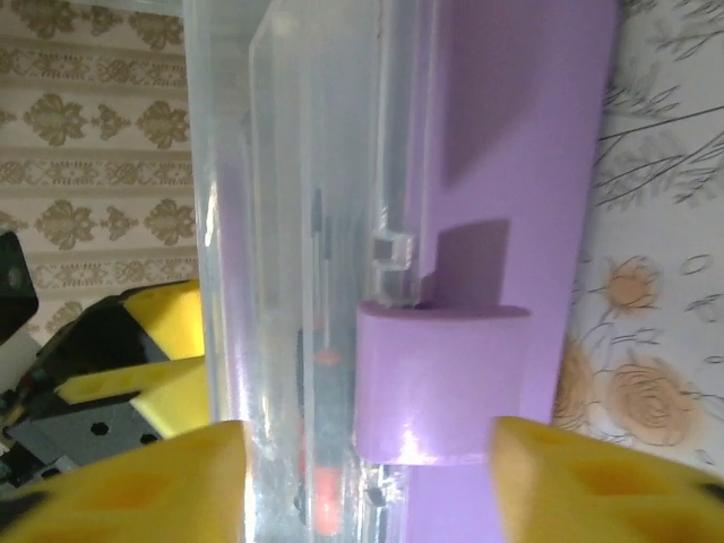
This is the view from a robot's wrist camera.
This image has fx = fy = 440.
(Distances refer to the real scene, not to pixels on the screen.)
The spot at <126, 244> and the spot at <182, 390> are 547 mm apart.
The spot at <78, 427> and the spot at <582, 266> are 197 mm apart.
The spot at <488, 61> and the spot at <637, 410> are 122 mm apart.
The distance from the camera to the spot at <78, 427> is 163 mm.
